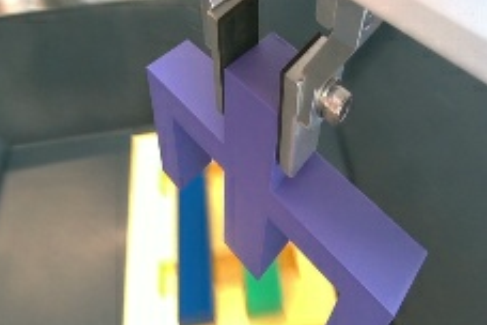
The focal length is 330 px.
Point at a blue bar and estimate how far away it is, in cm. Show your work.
Location: (195, 296)
Edges: (180, 252), (210, 252)
Apparent size = 210 − 180 = 30 px
True size ≈ 3.2 cm
Distance = focal length × true size / apparent size = 330 × 3.2 / 30 = 35.2 cm
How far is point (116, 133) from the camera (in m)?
0.54
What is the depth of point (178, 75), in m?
0.18
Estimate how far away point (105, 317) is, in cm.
41.3
